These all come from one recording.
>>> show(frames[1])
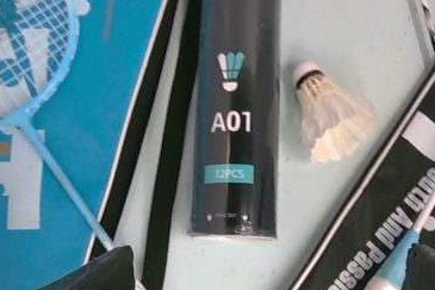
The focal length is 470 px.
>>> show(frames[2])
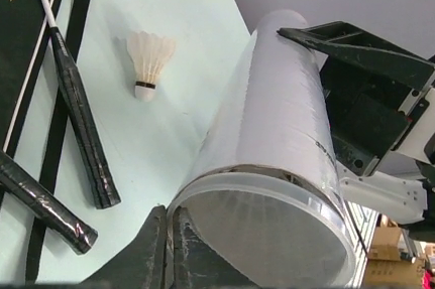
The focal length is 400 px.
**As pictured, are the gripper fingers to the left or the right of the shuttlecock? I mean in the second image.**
right

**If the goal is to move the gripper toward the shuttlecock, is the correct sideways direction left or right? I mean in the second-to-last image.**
right

